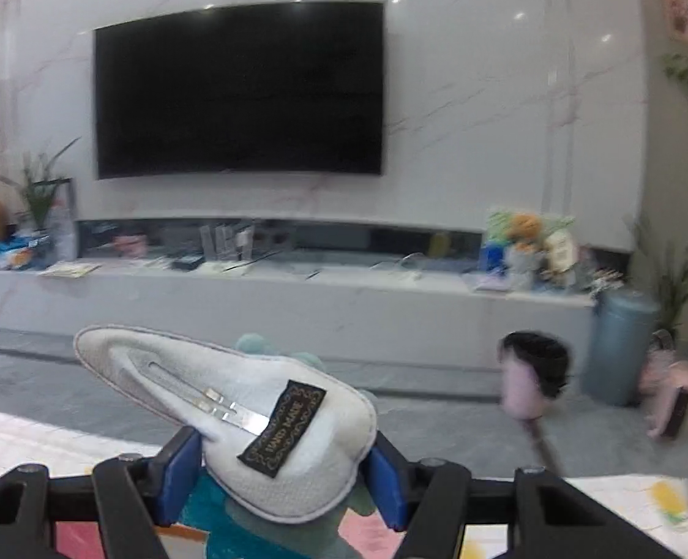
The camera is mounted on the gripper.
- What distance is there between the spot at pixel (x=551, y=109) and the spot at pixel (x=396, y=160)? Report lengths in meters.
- ~0.689 meters.
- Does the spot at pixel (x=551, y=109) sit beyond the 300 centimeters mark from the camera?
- No.
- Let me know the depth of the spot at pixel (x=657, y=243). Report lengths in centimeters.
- ~173.5 centimeters.
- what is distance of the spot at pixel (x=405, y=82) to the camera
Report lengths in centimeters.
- ~164.3 centimeters.
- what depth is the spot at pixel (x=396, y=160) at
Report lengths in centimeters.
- ~173.2 centimeters.
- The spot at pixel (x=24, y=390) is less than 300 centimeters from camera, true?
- Yes.
